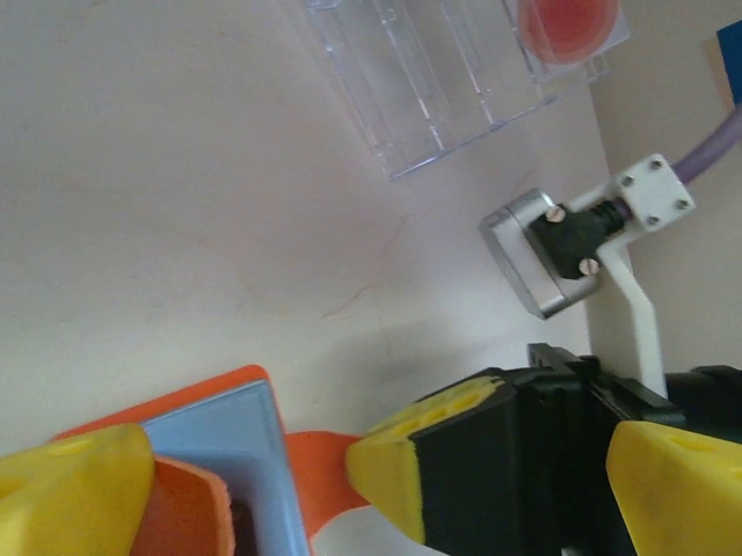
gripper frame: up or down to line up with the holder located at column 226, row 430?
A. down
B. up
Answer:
A.
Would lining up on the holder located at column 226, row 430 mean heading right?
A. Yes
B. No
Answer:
B.
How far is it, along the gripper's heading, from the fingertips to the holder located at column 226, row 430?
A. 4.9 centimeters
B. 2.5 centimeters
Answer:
A.
